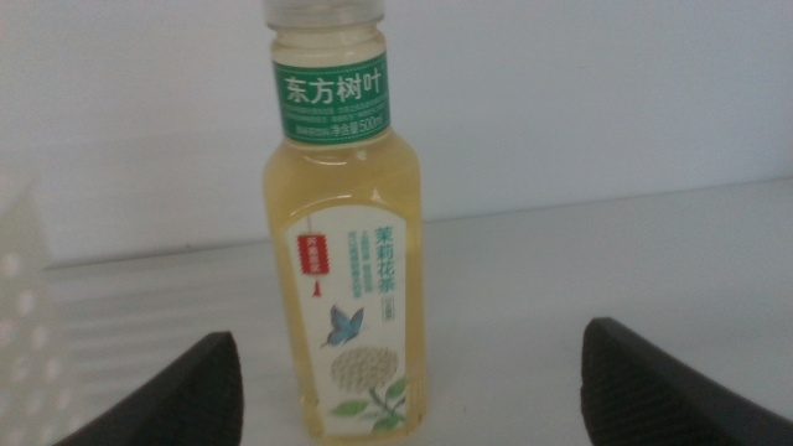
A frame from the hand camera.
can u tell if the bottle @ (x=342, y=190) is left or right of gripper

Left, no doubt.

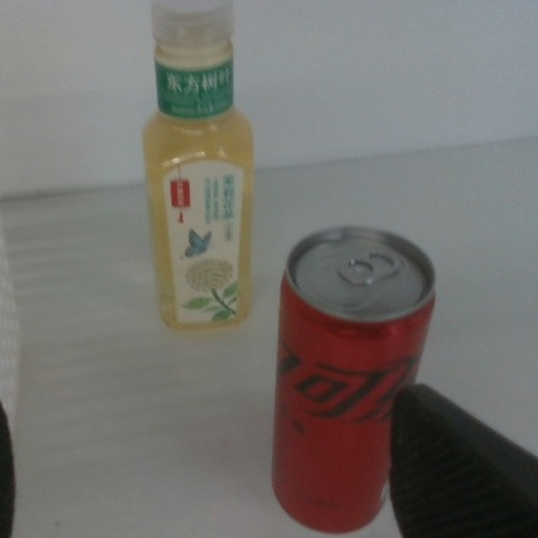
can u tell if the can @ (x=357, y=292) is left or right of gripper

Right, no doubt.

